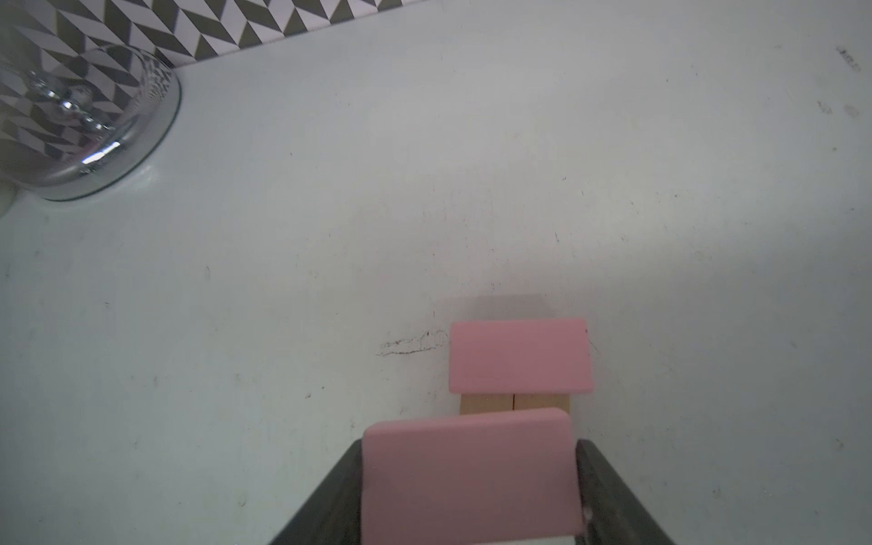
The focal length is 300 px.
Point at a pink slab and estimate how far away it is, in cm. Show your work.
Pixel: (473, 478)
Opposite edges: (362, 489), (576, 470)
Size in pixels = √((576 - 362)² + (489 - 470)²) = 215 px
Actual size ≈ 5.8 cm
Depth = focal length · actual size / size in pixels = 300 · 5.8 / 215 = 8.1 cm
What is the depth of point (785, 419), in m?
0.13
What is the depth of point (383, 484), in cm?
8.2
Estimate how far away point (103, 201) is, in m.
0.25
